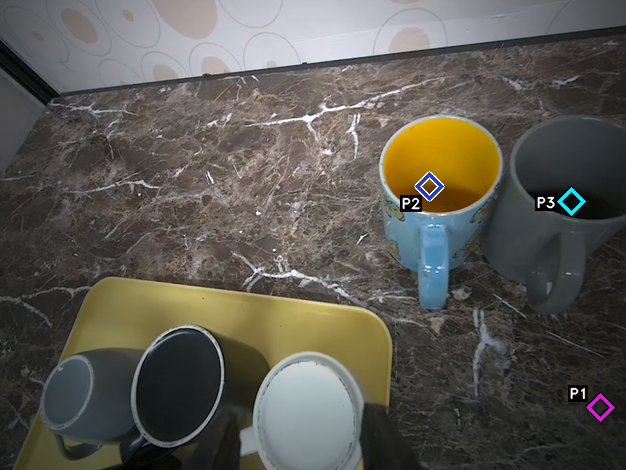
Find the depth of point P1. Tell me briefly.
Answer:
Around 25.0 centimeters.
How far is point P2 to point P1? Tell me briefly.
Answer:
About 20.8 centimeters, straight-line.
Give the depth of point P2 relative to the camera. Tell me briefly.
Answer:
Somewhere near 31.6 centimeters.
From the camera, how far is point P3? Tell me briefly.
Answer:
The camera is 28.3 centimeters from point P3.
